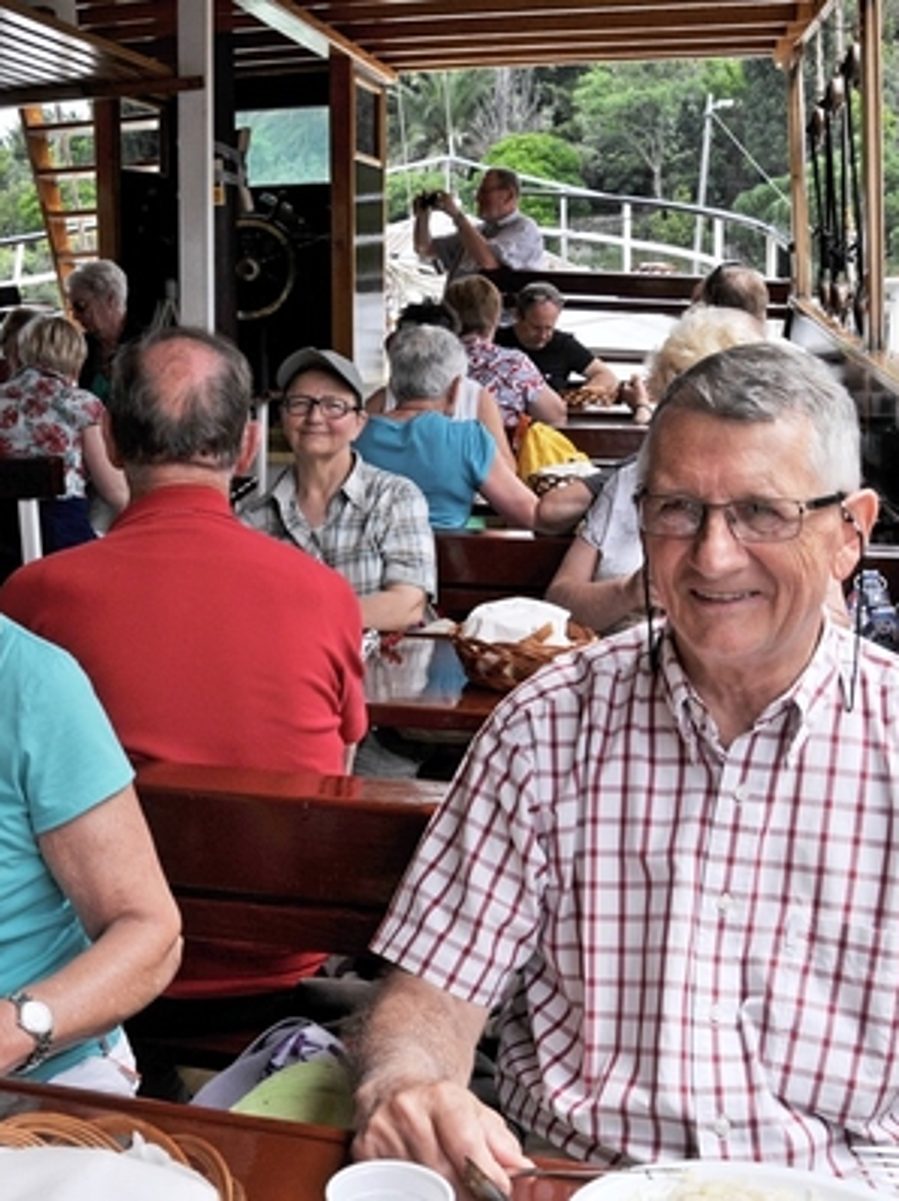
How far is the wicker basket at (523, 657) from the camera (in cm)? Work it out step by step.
Opposite edges: (455, 651), (592, 640)
True size ≈ 25.3 cm
Size in the image = √((592 − 455)² + (651 − 640)²) = 137 px
Focal length ≈ 1640 px
Distance from the camera = focal length × true size / size in the image = 1640 × 25.3 / 137 = 302.9 cm
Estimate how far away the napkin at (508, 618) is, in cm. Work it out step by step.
Opposite edges: (464, 619), (568, 621)
True size ≈ 19.5 cm
Size in the image = √((568 − 464)² + (621 − 619)²) = 104 px
Distance from the camera = focal length × true size / size in the image = 1640 × 19.5 / 104 = 307.5 cm
